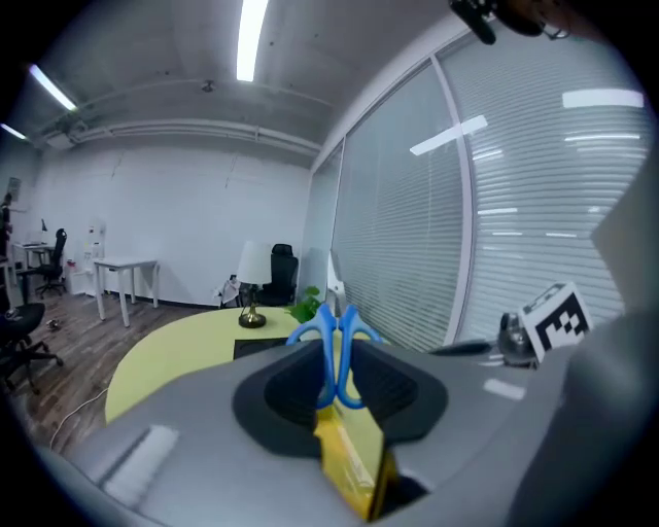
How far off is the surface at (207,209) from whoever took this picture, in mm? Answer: around 2012mm
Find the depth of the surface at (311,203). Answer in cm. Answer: around 228.5cm
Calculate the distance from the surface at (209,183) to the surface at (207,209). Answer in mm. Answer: around 436mm
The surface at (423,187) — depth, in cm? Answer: around 60.6cm
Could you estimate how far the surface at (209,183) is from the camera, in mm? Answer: around 1974mm
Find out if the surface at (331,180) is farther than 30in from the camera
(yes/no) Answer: yes
